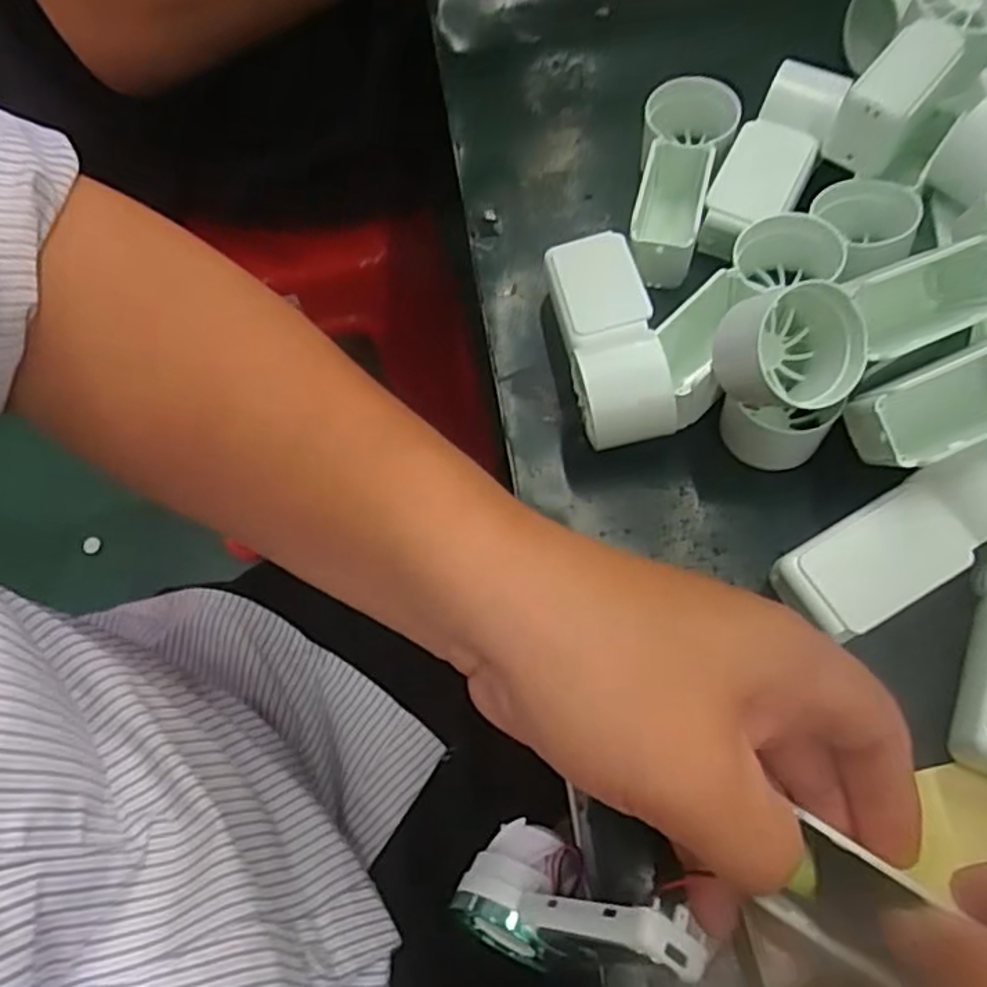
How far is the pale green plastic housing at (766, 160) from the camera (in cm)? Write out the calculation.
Endpoints: (817, 68), (721, 258)
Actual span ≈ 9.0 cm
Apparent span = √((817 - 721)² + (258 - 68)²) = 213 px
Focal length ≈ 770 px
Depth = focal length × actual span / apparent span = 770 × 9.0 / 213 = 32.5 cm
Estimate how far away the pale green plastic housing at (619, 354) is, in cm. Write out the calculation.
Endpoints: (586, 236), (640, 442)
Actual span ≈ 8.4 cm
Apparent span = √((640 - 586)² + (442 - 236)²) = 213 px
Depth = focal length × actual span / apparent span = 770 × 8.4 / 213 = 30.4 cm
